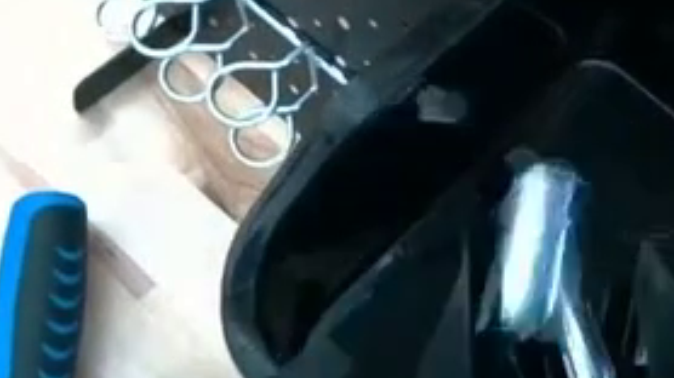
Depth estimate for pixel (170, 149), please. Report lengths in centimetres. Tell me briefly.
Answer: 42.0 centimetres or so.
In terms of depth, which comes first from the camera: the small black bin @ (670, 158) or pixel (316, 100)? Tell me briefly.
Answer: Pretty sure it's the small black bin @ (670, 158).
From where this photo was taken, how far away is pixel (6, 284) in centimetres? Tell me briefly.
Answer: Roughly 35.1 centimetres.
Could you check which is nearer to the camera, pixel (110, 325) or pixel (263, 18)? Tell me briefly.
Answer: Pixel (263, 18) is nearer the lens.
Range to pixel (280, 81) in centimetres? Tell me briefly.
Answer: Somewhere near 34.0 centimetres.
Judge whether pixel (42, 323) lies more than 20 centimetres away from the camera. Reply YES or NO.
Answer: YES
